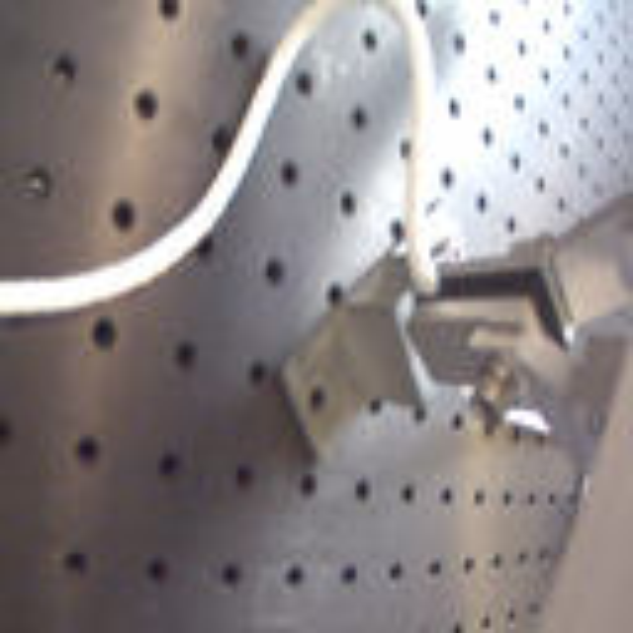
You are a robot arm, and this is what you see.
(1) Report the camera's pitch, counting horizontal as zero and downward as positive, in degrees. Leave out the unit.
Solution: 55
